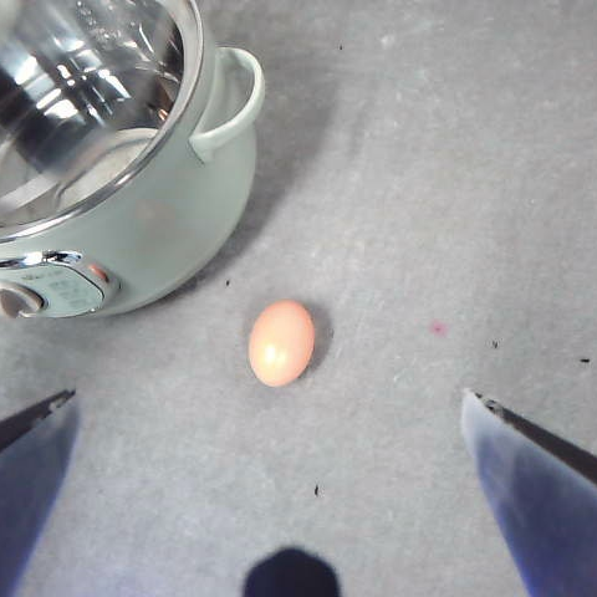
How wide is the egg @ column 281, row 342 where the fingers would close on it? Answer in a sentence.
The width of the egg @ column 281, row 342 is 4.4 centimetres.
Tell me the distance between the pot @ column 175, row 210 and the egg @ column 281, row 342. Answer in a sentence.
The 3D distance between the pot @ column 175, row 210 and the egg @ column 281, row 342 comes to 10.7 centimetres.
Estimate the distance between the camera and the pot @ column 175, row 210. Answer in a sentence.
The range from the camera to the pot @ column 175, row 210 is 35.4 centimetres.
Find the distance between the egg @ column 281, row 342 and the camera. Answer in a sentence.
The camera sees the egg @ column 281, row 342 at a depth of 36.1 centimetres.
